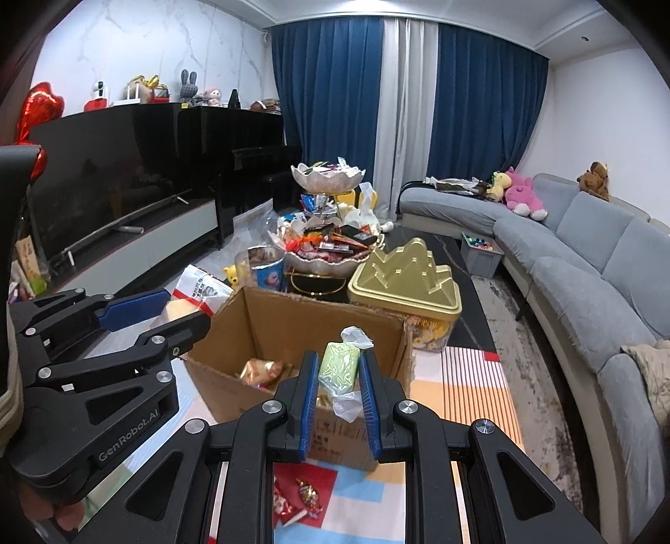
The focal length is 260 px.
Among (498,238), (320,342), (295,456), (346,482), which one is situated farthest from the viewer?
(498,238)

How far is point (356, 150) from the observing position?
92.44 inches

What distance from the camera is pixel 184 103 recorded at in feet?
3.996

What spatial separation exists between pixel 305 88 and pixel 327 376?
294.0 cm

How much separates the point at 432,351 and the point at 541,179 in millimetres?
2587

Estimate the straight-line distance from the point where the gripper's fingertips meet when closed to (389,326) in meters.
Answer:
0.196

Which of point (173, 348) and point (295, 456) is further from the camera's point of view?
point (173, 348)

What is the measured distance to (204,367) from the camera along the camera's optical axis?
21.9 centimetres

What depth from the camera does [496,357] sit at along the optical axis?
444mm

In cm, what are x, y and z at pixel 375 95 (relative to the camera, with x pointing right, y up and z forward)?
(36.5, 190.7, 201.2)

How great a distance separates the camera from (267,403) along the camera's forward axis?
7.9 cm

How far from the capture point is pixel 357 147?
2.327 meters

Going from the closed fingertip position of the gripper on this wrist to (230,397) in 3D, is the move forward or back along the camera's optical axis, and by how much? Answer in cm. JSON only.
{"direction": "forward", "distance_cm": 10.6}

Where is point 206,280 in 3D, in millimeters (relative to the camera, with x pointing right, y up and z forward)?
(-88, 5, 155)

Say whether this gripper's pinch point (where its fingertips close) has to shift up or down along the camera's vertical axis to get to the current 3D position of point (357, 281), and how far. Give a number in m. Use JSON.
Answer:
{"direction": "up", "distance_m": 0.049}

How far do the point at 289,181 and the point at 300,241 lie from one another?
1980 mm

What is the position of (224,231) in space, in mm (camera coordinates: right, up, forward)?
(-887, 439, 1835)

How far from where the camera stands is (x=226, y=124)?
5.280ft

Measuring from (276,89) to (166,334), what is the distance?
3.160 metres

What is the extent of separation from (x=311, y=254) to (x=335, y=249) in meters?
0.054

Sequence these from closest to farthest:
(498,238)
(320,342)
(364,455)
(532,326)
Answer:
(364,455), (320,342), (532,326), (498,238)

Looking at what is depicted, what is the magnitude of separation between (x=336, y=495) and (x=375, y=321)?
22.9cm

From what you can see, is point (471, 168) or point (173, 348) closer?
point (173, 348)

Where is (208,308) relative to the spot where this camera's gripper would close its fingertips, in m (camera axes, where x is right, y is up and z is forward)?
(-0.083, 0.024, 0.019)

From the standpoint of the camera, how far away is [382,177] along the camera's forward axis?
2424mm

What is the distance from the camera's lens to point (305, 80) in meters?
2.043

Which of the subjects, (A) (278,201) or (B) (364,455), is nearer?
(B) (364,455)
